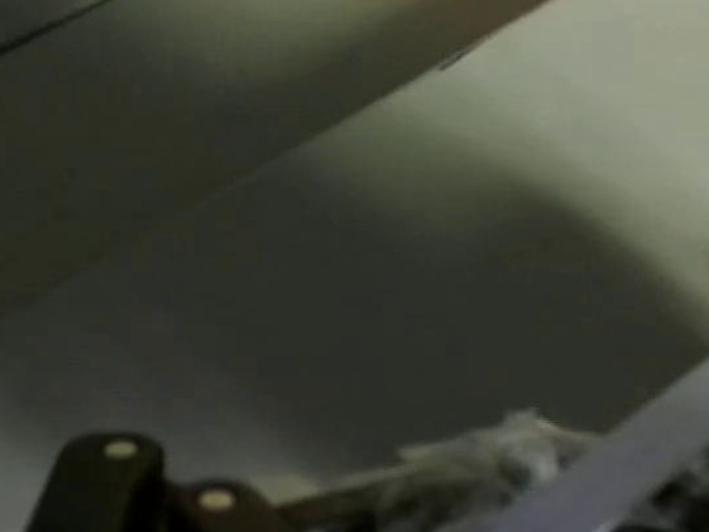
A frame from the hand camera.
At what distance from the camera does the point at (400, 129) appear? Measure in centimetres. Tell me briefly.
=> The camera is separated from the point at (400, 129) by 23.2 cm.
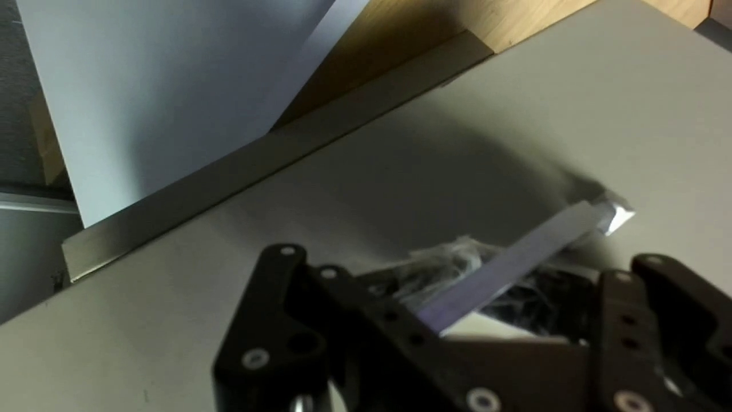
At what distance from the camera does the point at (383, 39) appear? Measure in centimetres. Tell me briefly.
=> The camera is separated from the point at (383, 39) by 32.7 cm.
